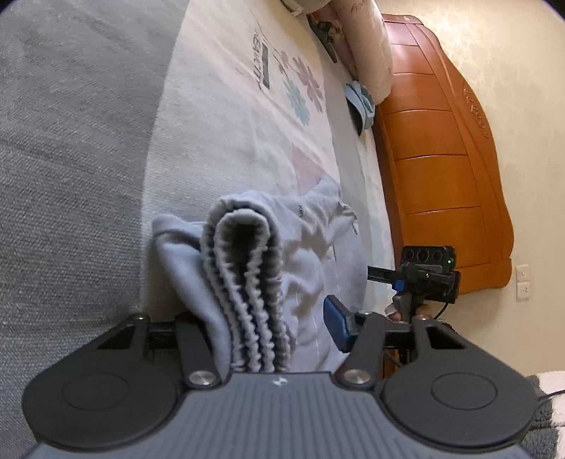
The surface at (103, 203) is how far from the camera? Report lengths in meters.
0.086

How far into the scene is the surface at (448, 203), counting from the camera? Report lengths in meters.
1.001

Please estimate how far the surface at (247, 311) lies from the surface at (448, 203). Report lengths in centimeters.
119.4

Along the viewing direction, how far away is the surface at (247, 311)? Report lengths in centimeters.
10.3

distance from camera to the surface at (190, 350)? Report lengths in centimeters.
7.2

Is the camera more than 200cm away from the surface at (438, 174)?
Nope.

